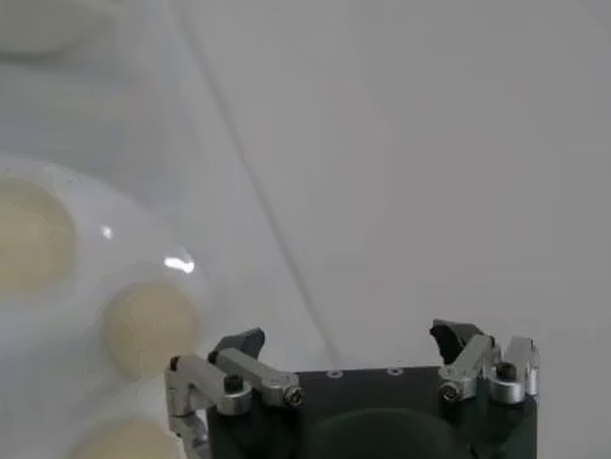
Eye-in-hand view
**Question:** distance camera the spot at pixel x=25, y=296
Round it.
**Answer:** 31cm

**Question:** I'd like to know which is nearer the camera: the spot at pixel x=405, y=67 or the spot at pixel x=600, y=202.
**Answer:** the spot at pixel x=600, y=202

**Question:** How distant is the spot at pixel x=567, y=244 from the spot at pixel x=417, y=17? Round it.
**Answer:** 32cm

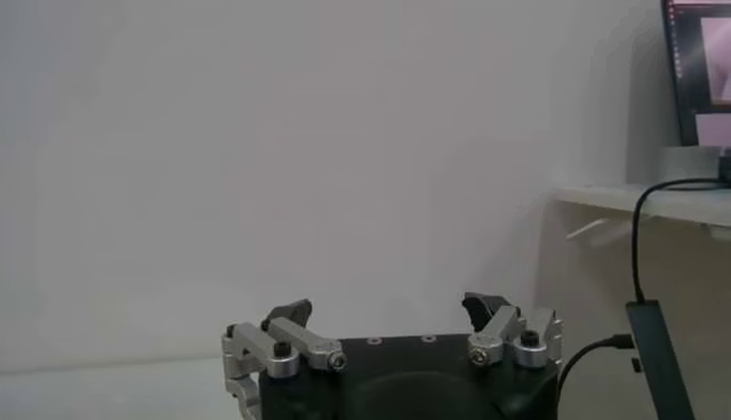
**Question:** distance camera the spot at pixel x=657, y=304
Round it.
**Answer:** 33cm

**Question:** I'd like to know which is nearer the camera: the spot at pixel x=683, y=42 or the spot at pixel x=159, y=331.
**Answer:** the spot at pixel x=683, y=42

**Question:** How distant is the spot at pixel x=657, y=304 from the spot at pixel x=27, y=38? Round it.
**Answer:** 77cm

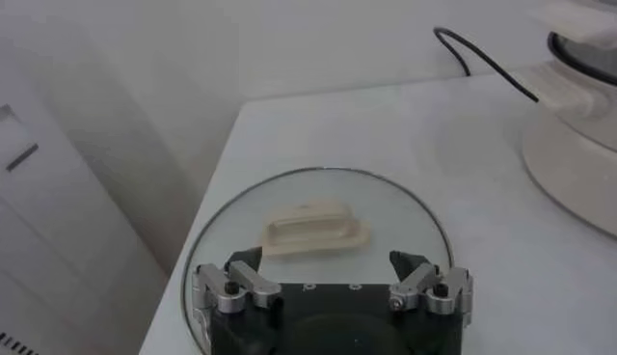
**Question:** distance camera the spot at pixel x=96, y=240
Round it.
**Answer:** 60cm

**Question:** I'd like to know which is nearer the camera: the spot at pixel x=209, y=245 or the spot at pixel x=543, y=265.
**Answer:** the spot at pixel x=543, y=265

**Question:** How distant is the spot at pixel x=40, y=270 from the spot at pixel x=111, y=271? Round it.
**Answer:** 15cm

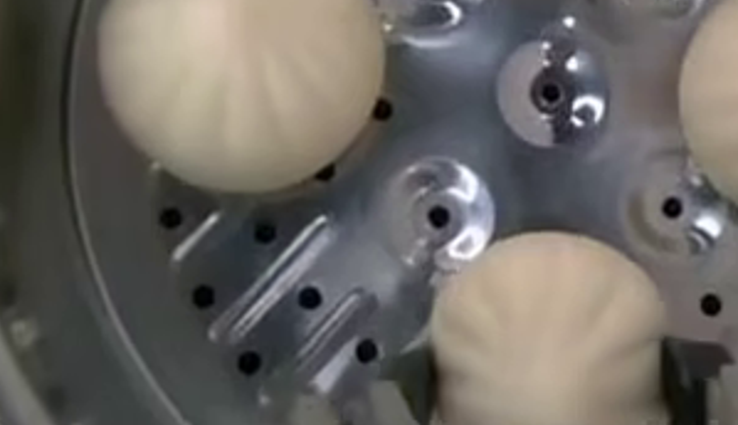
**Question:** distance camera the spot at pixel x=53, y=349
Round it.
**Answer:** 20cm

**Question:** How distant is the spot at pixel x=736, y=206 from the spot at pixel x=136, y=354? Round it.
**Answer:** 17cm

